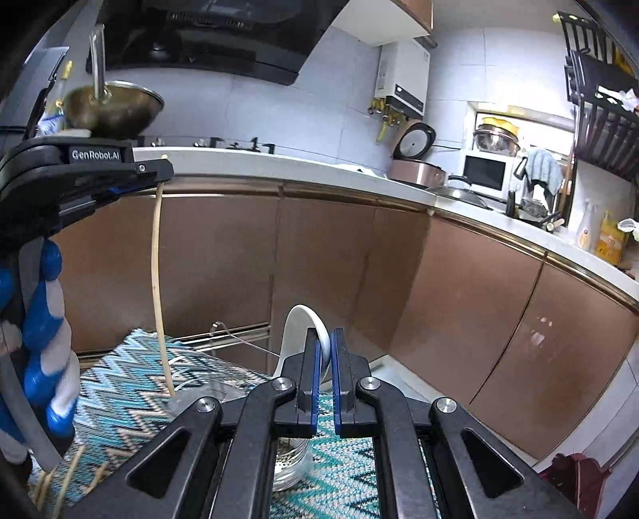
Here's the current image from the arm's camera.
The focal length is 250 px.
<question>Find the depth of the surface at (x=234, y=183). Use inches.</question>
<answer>15.8 inches</answer>
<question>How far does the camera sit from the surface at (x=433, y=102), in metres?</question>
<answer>1.189 metres</answer>
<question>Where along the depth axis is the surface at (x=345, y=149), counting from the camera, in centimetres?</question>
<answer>115.5 centimetres</answer>
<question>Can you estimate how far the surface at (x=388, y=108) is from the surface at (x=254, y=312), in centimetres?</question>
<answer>125.5 centimetres</answer>
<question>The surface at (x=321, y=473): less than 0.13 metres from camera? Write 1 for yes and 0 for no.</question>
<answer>0</answer>
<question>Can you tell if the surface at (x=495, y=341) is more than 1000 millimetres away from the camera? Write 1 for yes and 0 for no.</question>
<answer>0</answer>
